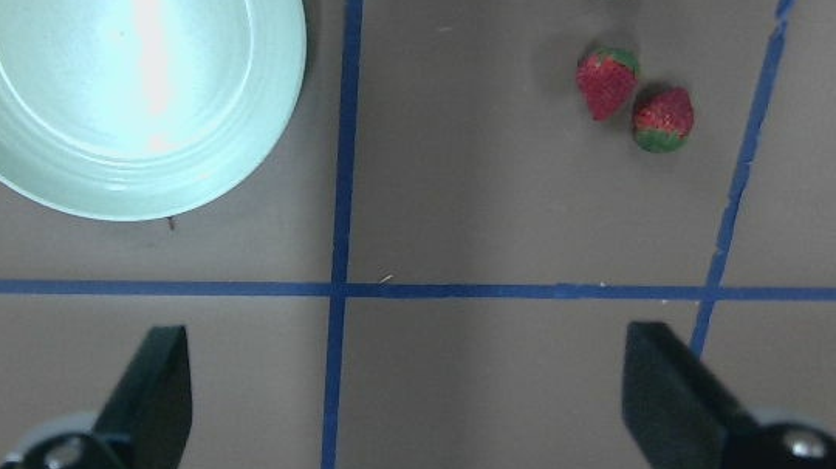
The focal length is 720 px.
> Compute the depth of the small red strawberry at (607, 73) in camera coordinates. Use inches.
15.1 inches
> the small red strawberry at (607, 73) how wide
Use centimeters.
3.1 centimeters
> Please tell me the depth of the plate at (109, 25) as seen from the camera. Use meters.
0.380 meters
